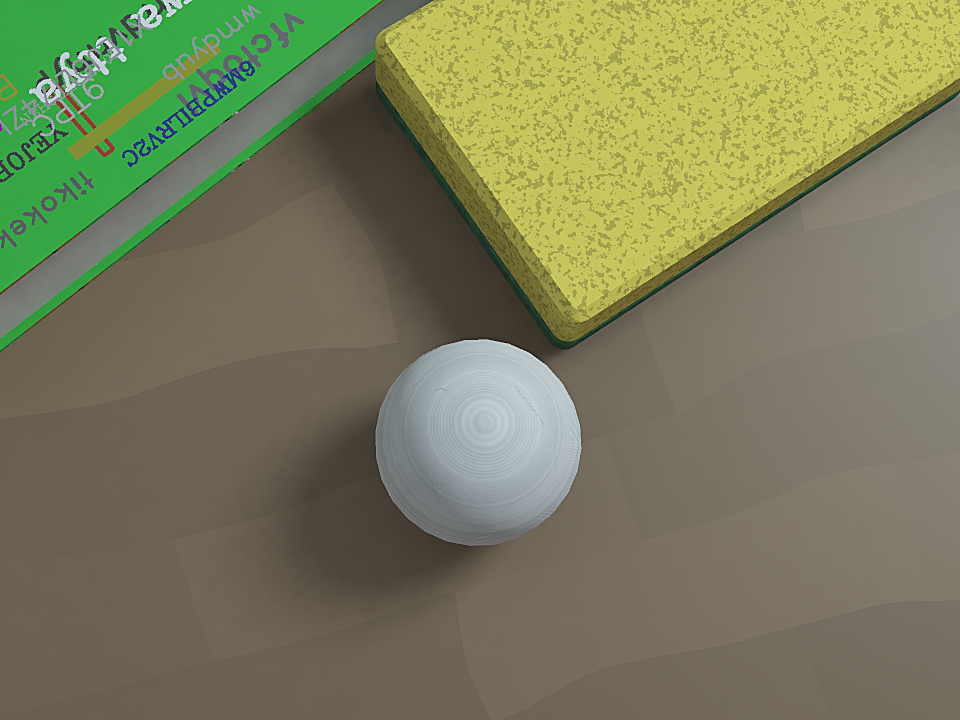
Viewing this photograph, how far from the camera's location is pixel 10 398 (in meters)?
0.29

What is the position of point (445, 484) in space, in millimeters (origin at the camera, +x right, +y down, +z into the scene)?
(-6, 23, 256)

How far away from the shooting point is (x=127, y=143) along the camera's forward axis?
10.92 inches

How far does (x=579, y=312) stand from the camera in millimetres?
276

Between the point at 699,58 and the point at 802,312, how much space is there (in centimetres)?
5.9

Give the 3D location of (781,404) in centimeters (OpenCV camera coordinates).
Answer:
(6.4, 0.9, 30.1)

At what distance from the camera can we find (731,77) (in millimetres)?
290

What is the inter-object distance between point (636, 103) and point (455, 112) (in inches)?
1.45

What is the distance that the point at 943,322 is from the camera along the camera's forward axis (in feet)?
1.01

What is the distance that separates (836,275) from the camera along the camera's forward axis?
1.011 feet

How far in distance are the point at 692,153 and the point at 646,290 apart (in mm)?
29

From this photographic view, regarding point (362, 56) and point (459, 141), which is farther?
point (362, 56)

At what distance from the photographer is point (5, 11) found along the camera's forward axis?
0.926 feet

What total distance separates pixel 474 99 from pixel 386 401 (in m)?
0.07

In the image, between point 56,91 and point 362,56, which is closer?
point 56,91

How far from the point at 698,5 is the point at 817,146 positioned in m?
0.04

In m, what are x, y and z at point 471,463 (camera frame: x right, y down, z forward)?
(-0.002, 0.019, 0.254)

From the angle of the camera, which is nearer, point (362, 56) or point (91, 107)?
point (91, 107)

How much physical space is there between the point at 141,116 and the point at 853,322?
15.5 centimetres

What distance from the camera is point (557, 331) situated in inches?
11.37

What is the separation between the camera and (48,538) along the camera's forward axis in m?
0.28
